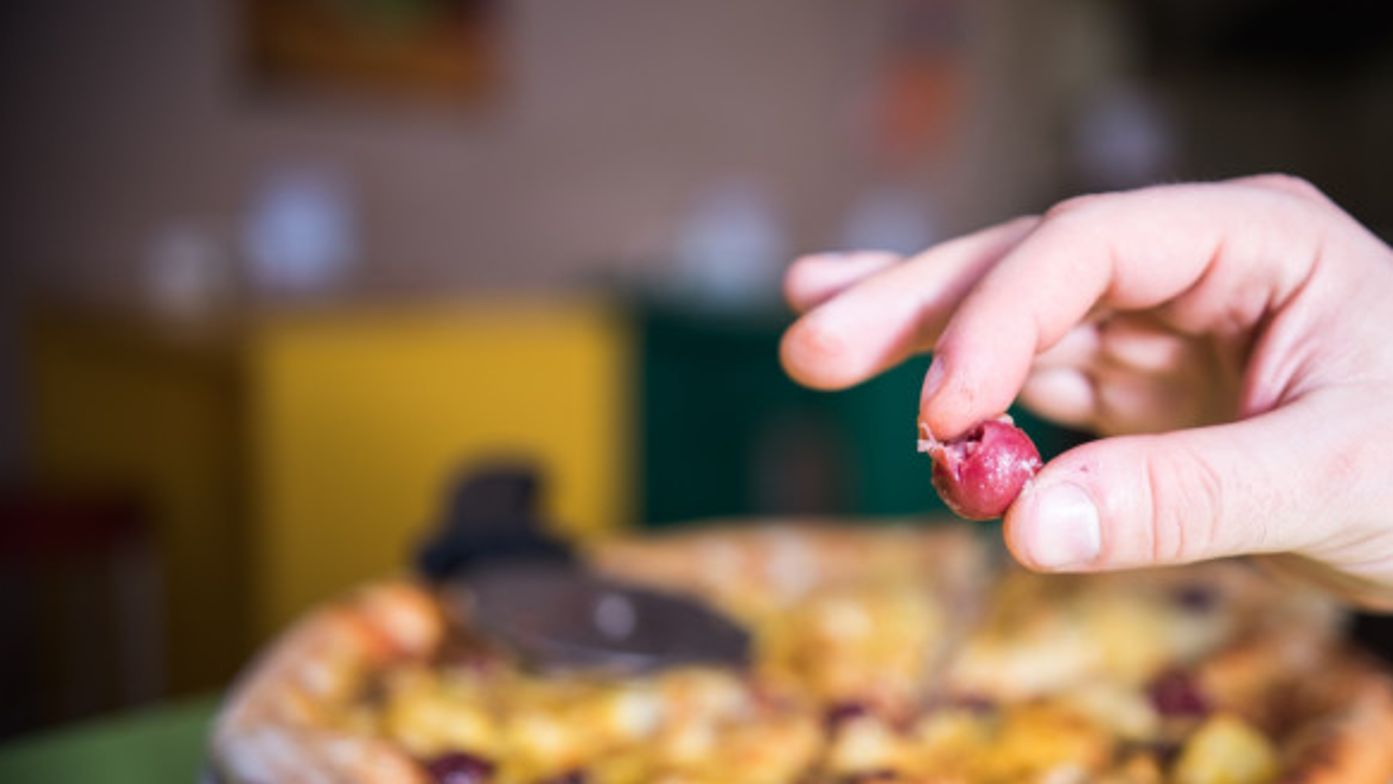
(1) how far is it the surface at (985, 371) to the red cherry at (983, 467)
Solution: 21 mm
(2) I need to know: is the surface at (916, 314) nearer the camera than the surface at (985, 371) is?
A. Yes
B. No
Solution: B
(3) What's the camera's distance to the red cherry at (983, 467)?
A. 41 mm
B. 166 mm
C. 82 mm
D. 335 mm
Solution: D
